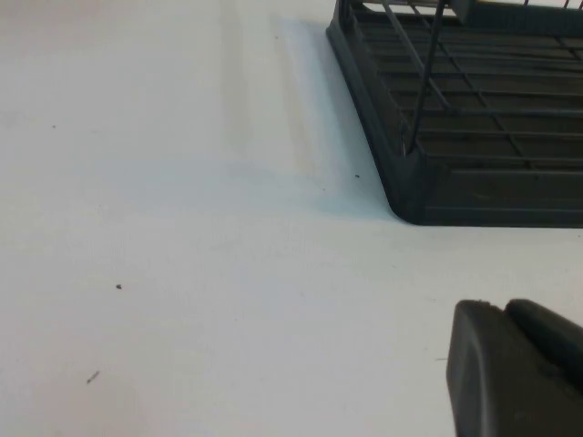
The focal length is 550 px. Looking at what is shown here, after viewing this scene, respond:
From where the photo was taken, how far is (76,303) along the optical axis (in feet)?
0.905

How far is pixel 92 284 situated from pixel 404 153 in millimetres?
196

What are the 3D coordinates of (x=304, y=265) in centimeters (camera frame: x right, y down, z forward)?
(1.1, 2.2, 30.6)

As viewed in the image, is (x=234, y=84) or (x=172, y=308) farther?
(x=234, y=84)

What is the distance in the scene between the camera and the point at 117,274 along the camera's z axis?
29.2 centimetres

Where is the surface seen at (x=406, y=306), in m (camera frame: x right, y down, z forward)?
(0.063, 0.042, 0.286)

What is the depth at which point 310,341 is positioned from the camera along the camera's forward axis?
0.266 metres

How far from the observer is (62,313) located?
0.887 ft

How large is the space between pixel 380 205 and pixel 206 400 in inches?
6.72

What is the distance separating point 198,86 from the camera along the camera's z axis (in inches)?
17.76

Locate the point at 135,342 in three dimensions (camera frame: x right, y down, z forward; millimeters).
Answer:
(-70, 55, 259)

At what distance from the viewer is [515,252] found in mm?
321

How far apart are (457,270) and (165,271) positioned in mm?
160

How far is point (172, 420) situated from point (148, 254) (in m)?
0.102

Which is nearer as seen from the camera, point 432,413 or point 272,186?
point 432,413

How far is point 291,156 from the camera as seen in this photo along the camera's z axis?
0.386 m

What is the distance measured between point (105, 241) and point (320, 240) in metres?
0.122

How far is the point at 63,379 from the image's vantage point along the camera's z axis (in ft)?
0.798

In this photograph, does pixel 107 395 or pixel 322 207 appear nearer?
pixel 107 395

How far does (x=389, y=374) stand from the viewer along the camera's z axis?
0.253 m

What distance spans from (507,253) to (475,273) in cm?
2.9
